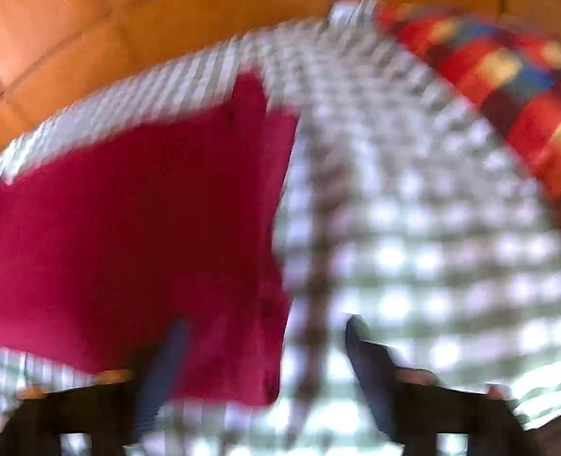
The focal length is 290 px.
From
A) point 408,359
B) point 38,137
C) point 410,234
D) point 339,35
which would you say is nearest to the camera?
point 408,359

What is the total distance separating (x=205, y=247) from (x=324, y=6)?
494 mm

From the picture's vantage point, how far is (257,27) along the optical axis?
0.451 m

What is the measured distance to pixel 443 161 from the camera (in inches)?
8.44

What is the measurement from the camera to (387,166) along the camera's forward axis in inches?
8.62

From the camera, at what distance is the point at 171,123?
28.2 cm

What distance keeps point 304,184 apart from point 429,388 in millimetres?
176

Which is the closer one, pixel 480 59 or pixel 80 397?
pixel 80 397

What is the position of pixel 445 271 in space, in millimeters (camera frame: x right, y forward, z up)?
(102, 158, -25)

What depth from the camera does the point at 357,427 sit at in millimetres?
121

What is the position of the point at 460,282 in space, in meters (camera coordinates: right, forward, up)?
(0.110, 0.151, -0.031)

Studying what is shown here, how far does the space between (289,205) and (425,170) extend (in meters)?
0.116

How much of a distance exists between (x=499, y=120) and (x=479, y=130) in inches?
1.02

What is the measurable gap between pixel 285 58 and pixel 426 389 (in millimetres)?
395

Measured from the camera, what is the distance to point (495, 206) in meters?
0.174

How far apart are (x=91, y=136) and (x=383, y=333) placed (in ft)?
1.489

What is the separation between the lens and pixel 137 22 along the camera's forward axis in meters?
0.399

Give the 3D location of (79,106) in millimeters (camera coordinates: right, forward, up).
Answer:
(-389, 438, 249)

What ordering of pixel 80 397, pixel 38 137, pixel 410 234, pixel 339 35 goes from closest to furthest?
pixel 80 397, pixel 410 234, pixel 339 35, pixel 38 137

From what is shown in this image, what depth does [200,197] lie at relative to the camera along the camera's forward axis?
0.728 feet

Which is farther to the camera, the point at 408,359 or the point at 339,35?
the point at 339,35

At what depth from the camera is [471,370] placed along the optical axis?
12.2cm

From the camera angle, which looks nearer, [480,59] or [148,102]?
[480,59]
